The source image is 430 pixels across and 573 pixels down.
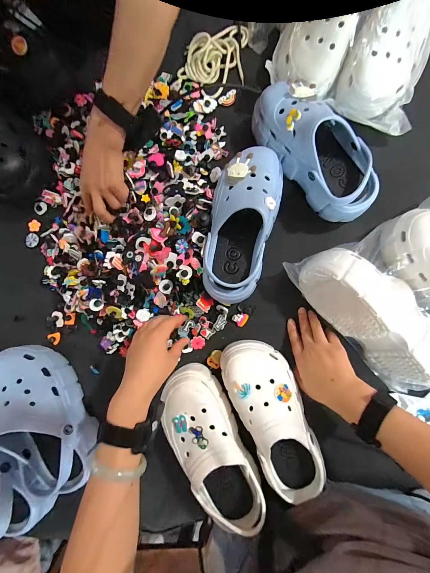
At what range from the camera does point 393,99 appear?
0.432 m

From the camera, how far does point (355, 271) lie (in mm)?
367

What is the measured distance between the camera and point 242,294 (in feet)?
1.403

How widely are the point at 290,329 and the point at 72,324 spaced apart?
1.365 feet

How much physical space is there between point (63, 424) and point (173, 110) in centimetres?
59.7

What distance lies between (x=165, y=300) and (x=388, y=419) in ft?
1.184

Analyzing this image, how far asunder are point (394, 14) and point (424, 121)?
0.686ft

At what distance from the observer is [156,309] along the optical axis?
1.519 ft

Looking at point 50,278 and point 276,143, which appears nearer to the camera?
point 276,143

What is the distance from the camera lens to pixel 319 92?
1.467 feet

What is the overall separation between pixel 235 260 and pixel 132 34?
12.43 inches

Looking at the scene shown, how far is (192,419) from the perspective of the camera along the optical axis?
1.295 feet

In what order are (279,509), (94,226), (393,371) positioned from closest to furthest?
(279,509) < (393,371) < (94,226)

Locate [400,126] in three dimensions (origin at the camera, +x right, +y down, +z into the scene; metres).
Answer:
(0.329, -0.284, 0.453)

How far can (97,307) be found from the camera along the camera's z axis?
440 millimetres

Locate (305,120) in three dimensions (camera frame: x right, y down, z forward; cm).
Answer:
(14.0, -25.8, 39.4)

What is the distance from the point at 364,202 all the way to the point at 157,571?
33.50 inches

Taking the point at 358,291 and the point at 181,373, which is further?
the point at 181,373

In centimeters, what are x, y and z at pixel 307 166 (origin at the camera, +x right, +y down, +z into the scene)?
(15.0, -19.4, 41.2)

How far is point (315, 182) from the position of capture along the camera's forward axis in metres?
0.415

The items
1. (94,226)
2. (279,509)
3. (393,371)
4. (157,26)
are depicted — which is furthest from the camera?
(94,226)

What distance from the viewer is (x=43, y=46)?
474 millimetres
